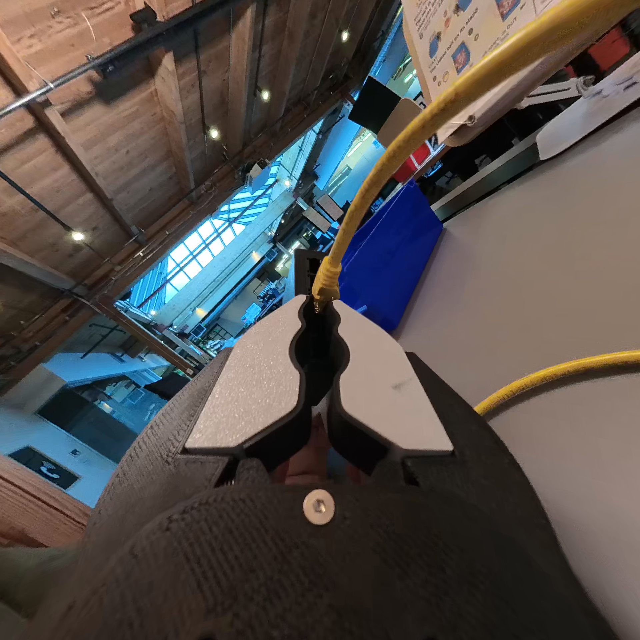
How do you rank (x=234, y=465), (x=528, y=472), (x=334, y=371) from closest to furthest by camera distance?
(x=234, y=465)
(x=528, y=472)
(x=334, y=371)

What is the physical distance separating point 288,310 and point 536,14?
1.323ft

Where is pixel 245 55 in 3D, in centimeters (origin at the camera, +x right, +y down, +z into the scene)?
(-97.9, -347.4, 352.7)

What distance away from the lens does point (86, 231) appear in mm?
3861

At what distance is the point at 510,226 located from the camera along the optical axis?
300mm

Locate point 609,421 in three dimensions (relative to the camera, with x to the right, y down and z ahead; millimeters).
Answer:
(124, 43, 115)

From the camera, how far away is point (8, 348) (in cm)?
398.3

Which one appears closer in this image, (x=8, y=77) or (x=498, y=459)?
(x=498, y=459)

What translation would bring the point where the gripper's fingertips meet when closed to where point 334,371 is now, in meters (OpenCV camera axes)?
(0.010, 0.042, 0.035)

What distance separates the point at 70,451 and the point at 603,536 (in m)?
5.832

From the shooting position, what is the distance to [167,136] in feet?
12.527

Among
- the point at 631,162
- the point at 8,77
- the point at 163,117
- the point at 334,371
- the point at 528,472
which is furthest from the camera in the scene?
the point at 163,117

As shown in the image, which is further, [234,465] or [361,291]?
[361,291]

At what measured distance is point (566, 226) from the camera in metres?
0.226

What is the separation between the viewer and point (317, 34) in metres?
4.672

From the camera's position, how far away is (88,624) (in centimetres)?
3.8

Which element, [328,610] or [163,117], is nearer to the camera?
[328,610]

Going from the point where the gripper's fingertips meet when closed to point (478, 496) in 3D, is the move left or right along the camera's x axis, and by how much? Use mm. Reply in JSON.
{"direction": "right", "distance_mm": 33}

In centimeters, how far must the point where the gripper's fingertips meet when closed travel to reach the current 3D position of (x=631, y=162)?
29.1

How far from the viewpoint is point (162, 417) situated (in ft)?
0.232

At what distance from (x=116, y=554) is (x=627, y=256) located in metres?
0.263

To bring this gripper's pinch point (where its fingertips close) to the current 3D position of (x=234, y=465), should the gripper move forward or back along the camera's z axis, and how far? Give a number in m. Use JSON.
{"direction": "back", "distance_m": 0.083}

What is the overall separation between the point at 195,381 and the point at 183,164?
5204 mm

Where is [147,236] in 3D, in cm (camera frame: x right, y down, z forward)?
(-318.2, -153.7, 494.3)

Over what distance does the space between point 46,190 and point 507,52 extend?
4.443 metres

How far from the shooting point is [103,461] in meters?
4.340

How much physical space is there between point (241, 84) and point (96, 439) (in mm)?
6093
